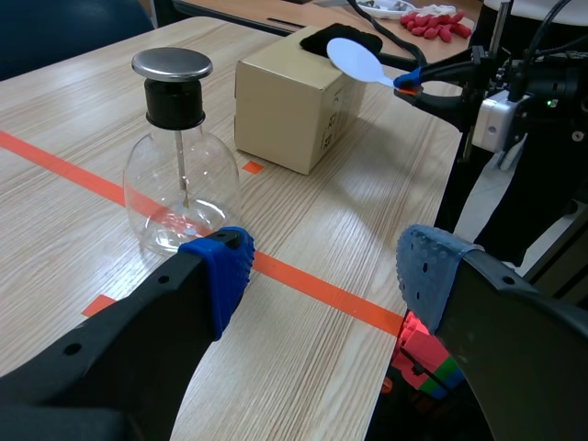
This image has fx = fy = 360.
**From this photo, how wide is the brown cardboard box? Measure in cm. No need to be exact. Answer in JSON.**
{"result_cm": 14}

